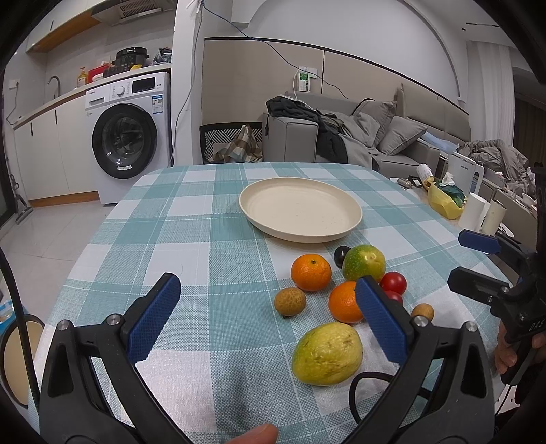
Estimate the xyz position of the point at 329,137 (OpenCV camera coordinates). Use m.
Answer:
(0.418, -0.514, 1.312)

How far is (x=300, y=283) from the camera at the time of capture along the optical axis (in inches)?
9.37

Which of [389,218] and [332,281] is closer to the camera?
[332,281]

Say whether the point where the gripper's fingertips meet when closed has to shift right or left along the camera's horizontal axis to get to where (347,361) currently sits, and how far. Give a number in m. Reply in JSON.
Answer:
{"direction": "right", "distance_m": 0.061}

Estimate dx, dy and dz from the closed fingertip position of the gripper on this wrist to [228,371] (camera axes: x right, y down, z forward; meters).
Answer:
(-0.037, 0.114, 0.023)

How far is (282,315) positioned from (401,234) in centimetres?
31.4

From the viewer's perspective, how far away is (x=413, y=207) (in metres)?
0.484

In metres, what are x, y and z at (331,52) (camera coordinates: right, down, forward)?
(0.659, -1.673, 1.614)

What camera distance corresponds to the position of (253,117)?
75.25 inches

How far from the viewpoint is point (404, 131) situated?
1.544 m

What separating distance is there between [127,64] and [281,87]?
1487 mm

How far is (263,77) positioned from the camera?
169.8cm

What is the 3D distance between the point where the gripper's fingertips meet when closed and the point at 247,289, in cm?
13.8

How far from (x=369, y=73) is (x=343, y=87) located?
424mm

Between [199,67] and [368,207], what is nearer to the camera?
[368,207]

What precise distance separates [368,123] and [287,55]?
1.017m

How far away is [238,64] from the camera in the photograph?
1.587m

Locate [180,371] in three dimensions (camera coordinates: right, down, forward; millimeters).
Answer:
(-83, 151, 145)

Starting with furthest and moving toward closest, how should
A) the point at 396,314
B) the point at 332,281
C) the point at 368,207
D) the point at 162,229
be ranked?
the point at 368,207 > the point at 162,229 > the point at 332,281 > the point at 396,314

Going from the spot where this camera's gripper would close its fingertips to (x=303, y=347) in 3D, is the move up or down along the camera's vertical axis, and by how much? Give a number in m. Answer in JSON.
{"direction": "down", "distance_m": 0.069}

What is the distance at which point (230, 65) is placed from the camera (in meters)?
1.575

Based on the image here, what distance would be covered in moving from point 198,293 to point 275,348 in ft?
0.381

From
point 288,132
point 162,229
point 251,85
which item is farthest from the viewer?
point 251,85

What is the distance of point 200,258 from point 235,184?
10.99 inches

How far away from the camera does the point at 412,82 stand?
72.54 inches

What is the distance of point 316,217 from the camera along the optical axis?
40.2 cm
